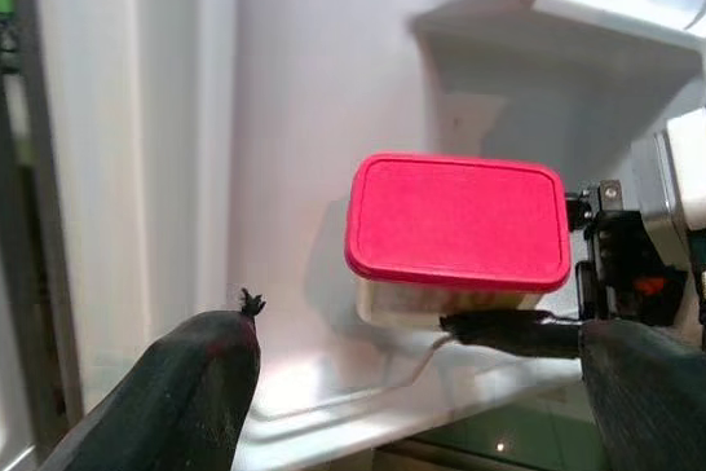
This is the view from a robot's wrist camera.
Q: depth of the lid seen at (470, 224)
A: about 23 centimeters
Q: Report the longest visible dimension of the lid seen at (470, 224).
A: about 9 centimeters
